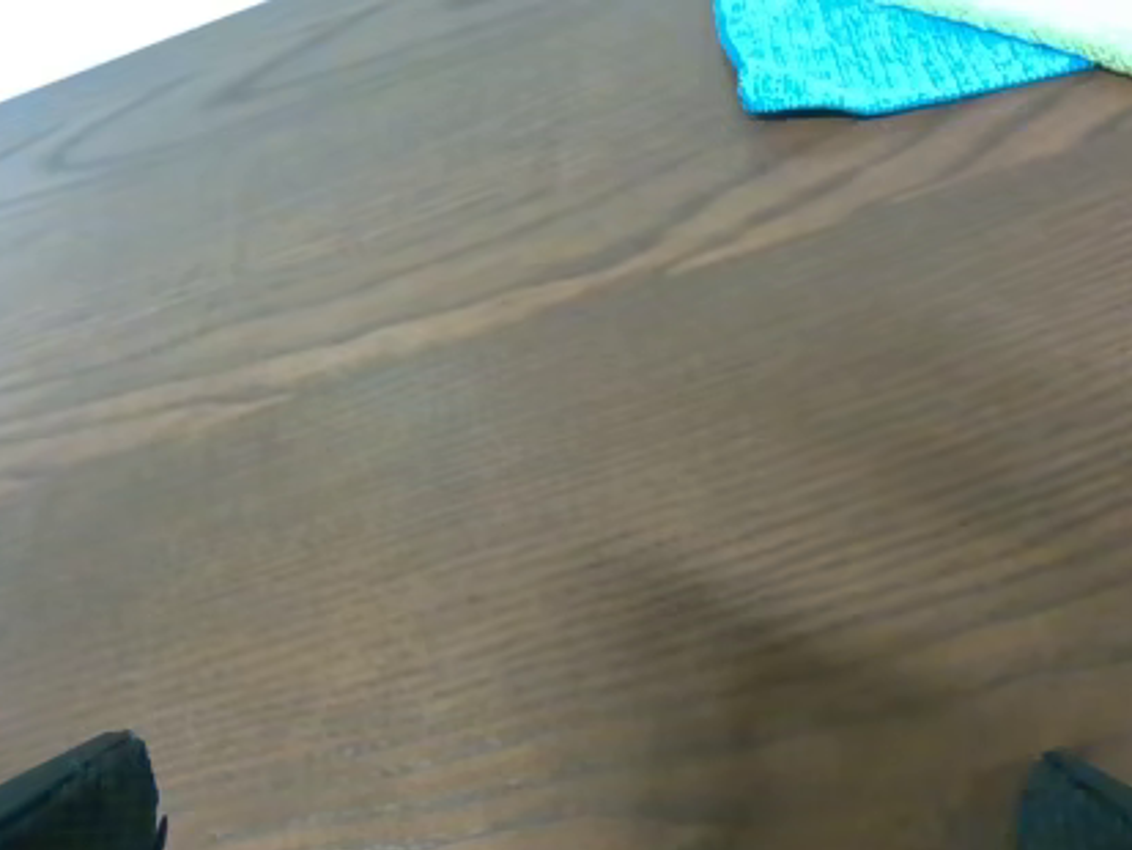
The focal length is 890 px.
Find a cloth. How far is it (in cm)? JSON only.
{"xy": [853, 56], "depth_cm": 33.1}
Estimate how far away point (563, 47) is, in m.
0.401
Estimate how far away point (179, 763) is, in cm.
24.1
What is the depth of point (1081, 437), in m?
0.225
